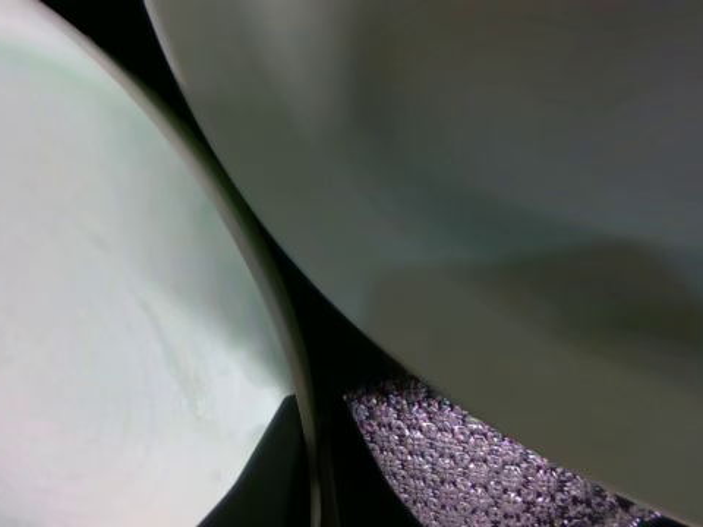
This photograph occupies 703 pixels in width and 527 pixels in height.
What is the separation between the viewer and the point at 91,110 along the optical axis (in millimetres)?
90

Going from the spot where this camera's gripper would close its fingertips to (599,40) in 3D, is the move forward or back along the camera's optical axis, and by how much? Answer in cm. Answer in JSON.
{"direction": "back", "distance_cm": 2.4}

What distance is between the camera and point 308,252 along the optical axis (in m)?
0.089

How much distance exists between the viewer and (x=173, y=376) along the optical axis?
109 millimetres

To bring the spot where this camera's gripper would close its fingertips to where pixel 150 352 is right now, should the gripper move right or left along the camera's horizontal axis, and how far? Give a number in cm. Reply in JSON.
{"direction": "left", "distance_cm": 3.8}

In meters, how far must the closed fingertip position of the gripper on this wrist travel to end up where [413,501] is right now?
0.035

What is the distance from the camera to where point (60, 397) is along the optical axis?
0.121 metres

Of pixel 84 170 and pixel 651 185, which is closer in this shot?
pixel 651 185

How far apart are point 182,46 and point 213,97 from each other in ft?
0.034

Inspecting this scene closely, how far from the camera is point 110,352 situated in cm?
11.1

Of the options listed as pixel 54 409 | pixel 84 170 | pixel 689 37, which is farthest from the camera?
pixel 54 409

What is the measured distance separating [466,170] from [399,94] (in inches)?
0.65

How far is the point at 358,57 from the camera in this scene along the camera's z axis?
0.254 ft

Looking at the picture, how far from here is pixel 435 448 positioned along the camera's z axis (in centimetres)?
10.4

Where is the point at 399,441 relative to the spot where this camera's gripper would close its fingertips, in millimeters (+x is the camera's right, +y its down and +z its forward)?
(20, 5, 11)

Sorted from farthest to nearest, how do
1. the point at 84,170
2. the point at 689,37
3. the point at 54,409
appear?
the point at 54,409 > the point at 84,170 > the point at 689,37

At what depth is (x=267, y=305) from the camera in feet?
0.313

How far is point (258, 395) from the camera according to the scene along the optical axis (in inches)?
4.11

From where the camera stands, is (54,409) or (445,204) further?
(54,409)

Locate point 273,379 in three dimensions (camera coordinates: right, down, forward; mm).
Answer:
(-17, 25, 101)

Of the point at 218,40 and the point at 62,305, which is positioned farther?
the point at 62,305

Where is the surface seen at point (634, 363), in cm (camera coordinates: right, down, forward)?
(4.7, 1.7, 8.4)

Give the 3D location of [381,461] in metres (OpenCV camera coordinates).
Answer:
(0.007, 0.045, 0.109)

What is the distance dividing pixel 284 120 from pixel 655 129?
0.057 meters

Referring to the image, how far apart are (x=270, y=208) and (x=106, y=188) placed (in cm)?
3.9

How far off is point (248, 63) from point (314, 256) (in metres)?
0.036
